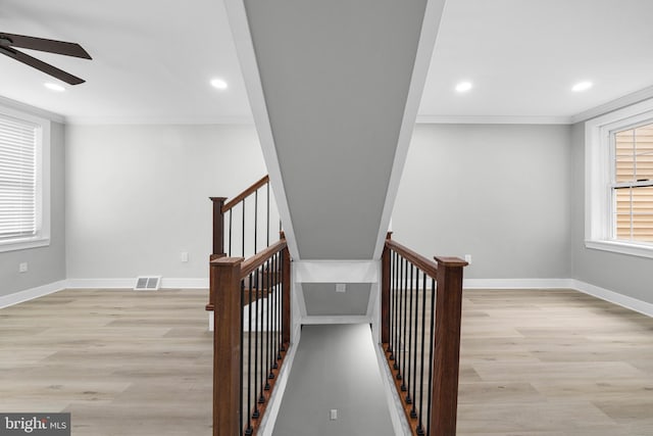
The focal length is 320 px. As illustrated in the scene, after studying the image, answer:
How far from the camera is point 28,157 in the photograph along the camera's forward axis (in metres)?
3.98

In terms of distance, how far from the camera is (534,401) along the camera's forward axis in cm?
190

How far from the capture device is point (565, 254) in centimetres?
443

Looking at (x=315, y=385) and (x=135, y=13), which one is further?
(x=315, y=385)

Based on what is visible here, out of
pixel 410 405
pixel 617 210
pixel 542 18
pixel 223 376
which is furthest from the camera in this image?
pixel 617 210

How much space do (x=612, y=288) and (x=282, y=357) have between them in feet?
13.0

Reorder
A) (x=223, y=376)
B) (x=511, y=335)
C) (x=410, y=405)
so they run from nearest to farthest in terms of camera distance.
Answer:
(x=223, y=376), (x=410, y=405), (x=511, y=335)

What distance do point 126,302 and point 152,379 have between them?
2.09 meters

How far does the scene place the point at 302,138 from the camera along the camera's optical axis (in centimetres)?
161

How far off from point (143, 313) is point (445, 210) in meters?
3.90

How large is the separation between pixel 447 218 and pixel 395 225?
73cm

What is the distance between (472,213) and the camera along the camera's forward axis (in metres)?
4.44

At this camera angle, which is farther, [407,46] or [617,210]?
[617,210]

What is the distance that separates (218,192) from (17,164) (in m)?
2.31

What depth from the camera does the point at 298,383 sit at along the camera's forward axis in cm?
247

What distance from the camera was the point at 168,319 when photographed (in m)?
3.24

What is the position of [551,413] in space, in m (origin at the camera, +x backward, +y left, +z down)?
(-1.80, -1.27, 1.10)

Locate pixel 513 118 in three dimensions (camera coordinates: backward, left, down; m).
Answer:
(-4.34, -2.54, -1.34)

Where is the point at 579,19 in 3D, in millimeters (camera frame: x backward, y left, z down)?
(-2111, -1664, -1304)

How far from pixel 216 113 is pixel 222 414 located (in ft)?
12.7

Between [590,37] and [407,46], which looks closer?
[407,46]

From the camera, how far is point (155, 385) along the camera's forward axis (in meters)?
2.04

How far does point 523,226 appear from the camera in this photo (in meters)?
4.43
